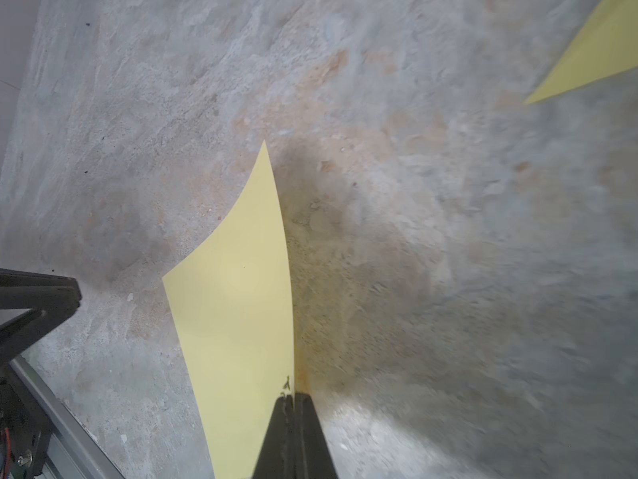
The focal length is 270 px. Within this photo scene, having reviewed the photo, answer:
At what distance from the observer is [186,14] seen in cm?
25.2

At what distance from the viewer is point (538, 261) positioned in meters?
0.125

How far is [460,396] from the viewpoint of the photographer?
12.7 cm

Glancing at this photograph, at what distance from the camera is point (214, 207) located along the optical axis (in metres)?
0.203

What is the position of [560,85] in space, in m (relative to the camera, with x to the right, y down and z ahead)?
(0.105, -0.063, 0.133)

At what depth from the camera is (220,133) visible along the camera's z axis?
21.1 centimetres

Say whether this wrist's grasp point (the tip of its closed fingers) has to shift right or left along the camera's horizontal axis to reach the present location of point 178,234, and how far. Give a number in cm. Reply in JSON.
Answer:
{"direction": "left", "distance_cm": 10.8}

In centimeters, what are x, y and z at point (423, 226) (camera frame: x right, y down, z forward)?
(5.2, -0.5, 14.4)

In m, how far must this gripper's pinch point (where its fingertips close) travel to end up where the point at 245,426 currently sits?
0.092

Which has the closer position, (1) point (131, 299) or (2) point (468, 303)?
(2) point (468, 303)

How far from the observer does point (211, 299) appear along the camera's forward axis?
182 mm

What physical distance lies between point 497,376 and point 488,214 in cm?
6.7

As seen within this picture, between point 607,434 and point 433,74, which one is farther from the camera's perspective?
point 433,74

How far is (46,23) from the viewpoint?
0.403 metres

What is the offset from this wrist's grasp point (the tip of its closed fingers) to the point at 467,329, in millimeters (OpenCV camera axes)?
(77, -17, 38)

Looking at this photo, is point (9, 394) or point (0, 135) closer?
point (9, 394)

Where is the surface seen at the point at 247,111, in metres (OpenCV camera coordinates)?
(-0.056, -0.090, 0.204)

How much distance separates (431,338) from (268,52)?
210 millimetres

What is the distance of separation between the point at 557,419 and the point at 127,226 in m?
0.318

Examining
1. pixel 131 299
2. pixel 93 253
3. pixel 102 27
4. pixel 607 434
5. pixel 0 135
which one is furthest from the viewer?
pixel 0 135

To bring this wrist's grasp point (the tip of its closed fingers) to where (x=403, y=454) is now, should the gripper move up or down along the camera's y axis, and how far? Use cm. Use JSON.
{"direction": "down", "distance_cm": 4.3}

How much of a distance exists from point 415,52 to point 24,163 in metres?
0.540

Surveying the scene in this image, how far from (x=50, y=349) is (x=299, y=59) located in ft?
1.244

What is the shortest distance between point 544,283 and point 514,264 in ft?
0.041

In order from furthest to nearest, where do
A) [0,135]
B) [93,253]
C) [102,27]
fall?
1. [0,135]
2. [102,27]
3. [93,253]

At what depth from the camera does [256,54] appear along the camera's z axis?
8.22 inches

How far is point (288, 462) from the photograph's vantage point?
0.200 ft
